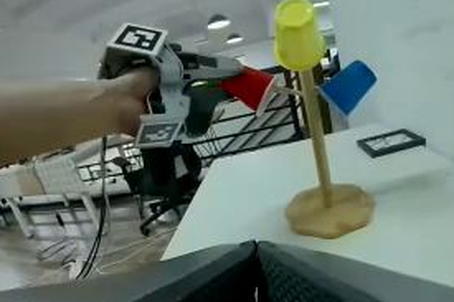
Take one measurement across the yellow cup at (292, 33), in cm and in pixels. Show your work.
Real size ≈ 5.3 cm
Opposite edges: (276, 33), (319, 33)
Size in pixels = 319 - 276 = 43 px
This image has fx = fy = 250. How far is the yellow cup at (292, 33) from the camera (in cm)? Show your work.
Depth = focal length * real size / size in pixels = 250 * 5.3 / 43 = 30.8 cm
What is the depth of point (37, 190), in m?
1.811
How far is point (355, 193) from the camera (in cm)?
44.1
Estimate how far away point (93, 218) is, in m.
1.839
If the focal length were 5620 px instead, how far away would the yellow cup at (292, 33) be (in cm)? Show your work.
Depth = focal length * real size / size in pixels = 5620 * 5.3 / 43 = 692.7 cm
